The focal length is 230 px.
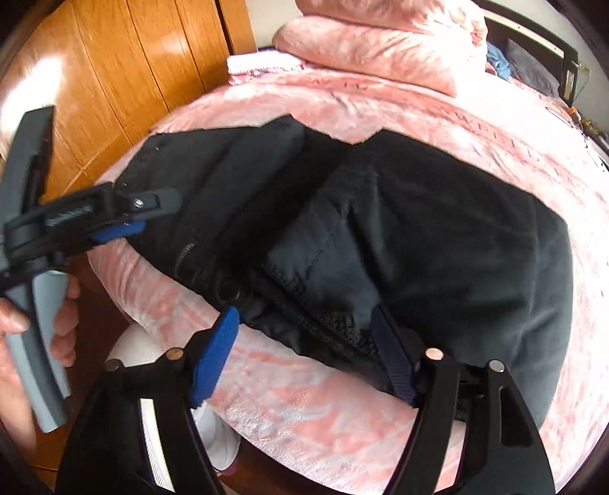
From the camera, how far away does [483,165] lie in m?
0.263

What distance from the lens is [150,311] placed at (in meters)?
0.207

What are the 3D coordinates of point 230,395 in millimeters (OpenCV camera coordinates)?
(-62, 116, 156)

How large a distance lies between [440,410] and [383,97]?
0.530 meters

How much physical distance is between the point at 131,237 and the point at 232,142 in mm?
186

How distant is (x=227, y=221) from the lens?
215 mm

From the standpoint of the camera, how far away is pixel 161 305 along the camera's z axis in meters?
0.207

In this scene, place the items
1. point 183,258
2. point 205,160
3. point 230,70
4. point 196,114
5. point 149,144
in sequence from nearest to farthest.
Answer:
point 183,258, point 205,160, point 149,144, point 196,114, point 230,70

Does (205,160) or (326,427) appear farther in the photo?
(205,160)

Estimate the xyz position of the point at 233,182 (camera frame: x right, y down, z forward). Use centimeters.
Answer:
(-7.8, -7.2, 23.4)

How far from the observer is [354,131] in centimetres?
32.7

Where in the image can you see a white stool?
(152, 437)

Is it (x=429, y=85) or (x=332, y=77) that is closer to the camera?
(x=429, y=85)

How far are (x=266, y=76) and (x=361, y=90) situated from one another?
0.348m

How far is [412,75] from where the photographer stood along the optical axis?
17.04 inches

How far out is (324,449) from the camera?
12.2 cm

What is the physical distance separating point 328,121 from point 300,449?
0.432m

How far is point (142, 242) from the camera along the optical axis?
23.1 centimetres
